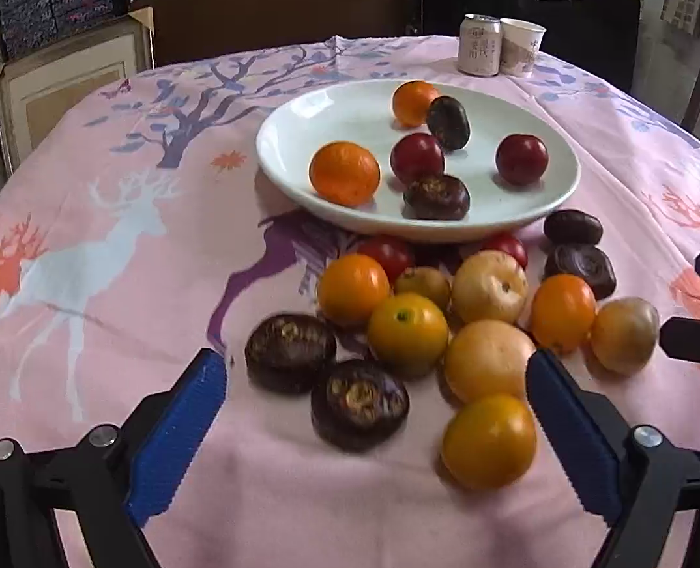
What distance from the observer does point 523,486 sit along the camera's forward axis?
0.459 feet

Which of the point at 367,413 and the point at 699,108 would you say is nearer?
the point at 367,413

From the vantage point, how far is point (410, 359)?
0.170 meters

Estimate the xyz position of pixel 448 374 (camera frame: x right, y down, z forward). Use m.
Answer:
(0.042, 0.040, 0.169)

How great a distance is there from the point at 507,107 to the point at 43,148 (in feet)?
1.850

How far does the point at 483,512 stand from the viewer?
134 mm

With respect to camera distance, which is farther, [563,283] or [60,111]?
[60,111]

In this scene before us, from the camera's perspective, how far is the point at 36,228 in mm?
269

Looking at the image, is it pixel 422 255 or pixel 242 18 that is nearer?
pixel 422 255

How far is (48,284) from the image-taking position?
0.741 feet

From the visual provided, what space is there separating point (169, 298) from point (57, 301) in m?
0.087

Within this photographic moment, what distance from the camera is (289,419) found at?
171 mm

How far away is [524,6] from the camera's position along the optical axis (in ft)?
3.317

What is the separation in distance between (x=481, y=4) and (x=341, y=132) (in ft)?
3.552

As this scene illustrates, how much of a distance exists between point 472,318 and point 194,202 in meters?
0.220

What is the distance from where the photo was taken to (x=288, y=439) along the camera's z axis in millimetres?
162

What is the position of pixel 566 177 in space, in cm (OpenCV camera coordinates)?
(16.1, -7.7, 25.9)

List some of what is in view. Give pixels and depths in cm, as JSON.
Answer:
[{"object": "dark wrinkled fruit", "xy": [360, 404], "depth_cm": 15.6}, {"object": "orange", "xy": [489, 441], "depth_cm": 12.9}]
